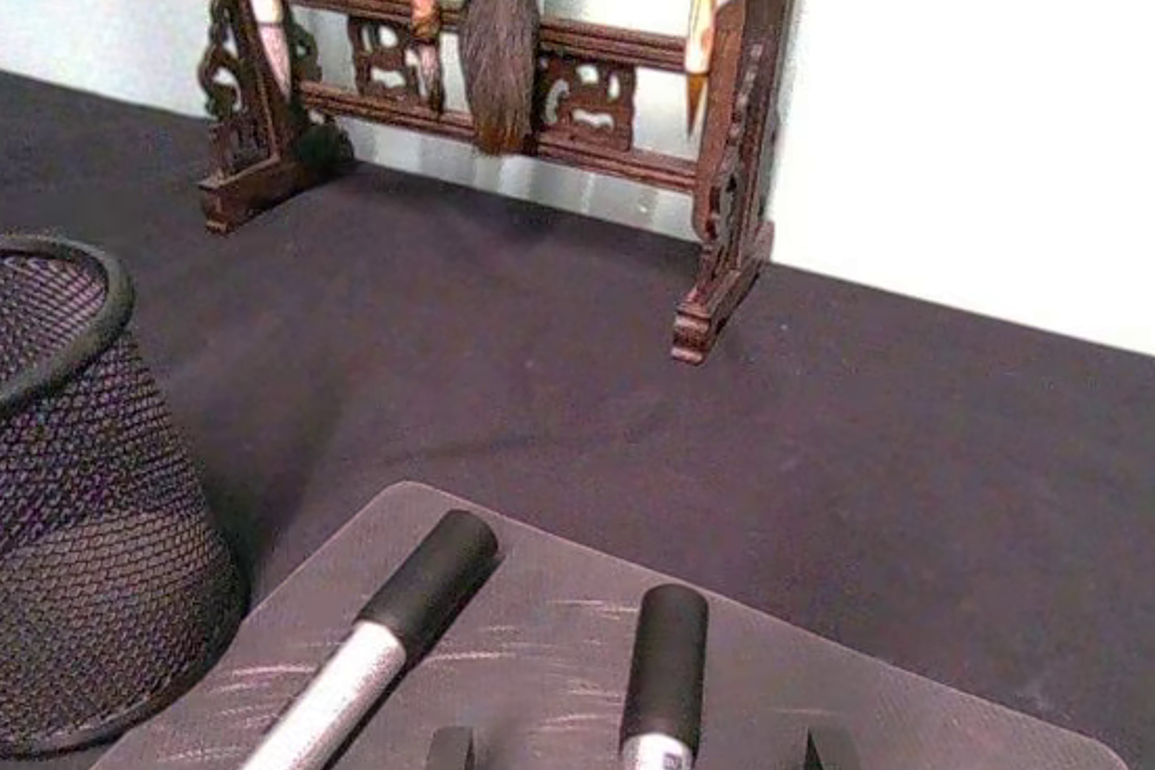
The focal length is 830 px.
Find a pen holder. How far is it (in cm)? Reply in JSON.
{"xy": [53, 517], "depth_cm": 16.9}
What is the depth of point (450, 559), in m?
0.230
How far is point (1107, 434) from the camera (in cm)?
30.7
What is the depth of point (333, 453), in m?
0.289
